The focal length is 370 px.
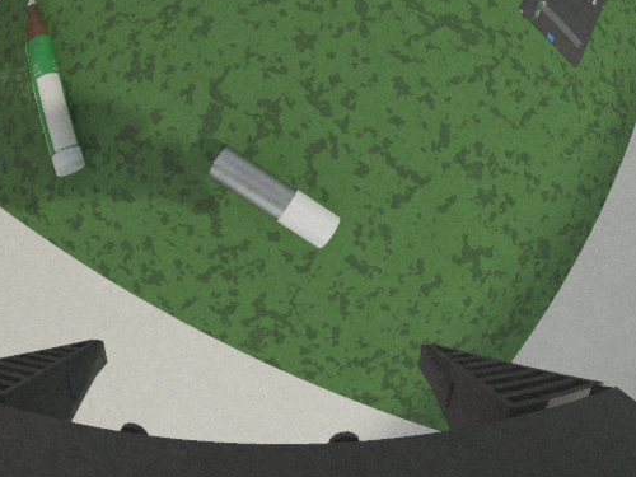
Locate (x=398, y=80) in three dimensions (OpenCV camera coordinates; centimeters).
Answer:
(4.2, -8.1, 17.5)

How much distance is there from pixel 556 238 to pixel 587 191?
0.040 metres

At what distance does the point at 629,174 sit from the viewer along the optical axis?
19.6 centimetres

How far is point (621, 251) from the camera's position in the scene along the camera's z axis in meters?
0.209

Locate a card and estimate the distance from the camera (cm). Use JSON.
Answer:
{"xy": [565, 1], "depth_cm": 16.5}

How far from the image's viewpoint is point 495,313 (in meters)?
0.210

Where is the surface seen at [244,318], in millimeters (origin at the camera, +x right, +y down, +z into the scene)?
(-41, 45, 200)

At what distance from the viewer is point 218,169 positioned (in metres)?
0.162

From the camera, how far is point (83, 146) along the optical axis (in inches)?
6.70

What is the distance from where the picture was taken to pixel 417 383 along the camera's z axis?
218mm

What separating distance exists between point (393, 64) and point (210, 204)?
120mm

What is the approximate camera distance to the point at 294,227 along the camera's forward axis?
0.566ft

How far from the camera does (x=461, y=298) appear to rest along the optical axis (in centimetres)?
20.6

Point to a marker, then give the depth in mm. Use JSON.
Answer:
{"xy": [51, 96], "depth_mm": 147}

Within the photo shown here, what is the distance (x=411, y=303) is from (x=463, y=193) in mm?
68

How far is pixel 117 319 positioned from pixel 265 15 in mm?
192

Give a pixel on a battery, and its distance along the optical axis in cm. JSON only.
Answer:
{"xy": [274, 196], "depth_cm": 16.7}
